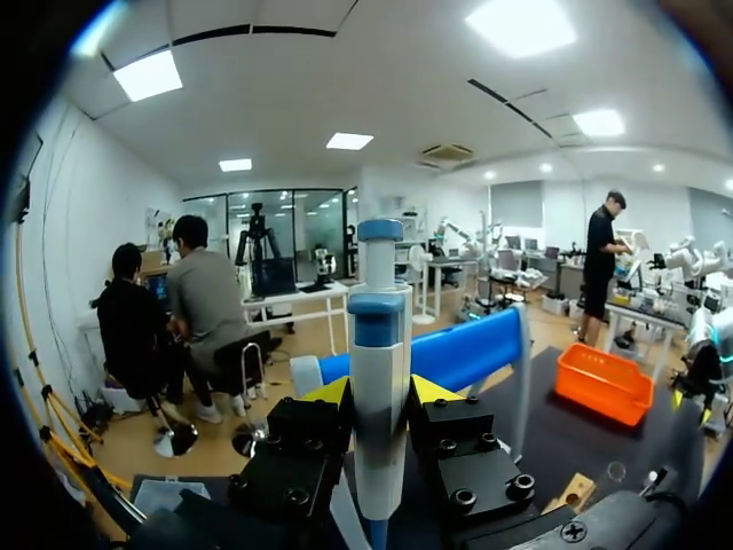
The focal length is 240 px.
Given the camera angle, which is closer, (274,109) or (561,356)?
(561,356)

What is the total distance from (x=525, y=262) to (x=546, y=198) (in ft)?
5.24

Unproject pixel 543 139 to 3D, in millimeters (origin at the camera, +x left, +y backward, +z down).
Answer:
(-2372, -2410, -2121)

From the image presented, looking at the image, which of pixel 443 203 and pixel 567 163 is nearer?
pixel 567 163

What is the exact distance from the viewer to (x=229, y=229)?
462.2 cm

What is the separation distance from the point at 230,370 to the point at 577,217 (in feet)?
18.99

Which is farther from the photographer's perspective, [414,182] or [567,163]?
[414,182]

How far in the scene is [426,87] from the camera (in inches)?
69.00

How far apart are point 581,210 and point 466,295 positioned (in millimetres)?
3342

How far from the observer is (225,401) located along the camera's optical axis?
4.677 feet

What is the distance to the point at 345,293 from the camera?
171.3 centimetres

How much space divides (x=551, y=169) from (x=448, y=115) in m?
2.67

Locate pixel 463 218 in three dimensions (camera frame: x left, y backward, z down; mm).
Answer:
(-2065, -5514, -1663)

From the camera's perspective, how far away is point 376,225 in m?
0.08

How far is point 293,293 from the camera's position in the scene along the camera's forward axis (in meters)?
1.66

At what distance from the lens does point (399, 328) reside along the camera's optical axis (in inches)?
3.45

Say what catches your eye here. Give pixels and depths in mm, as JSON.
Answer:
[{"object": "pipette", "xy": [378, 321], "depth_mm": 85}]

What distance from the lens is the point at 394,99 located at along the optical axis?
2.02m
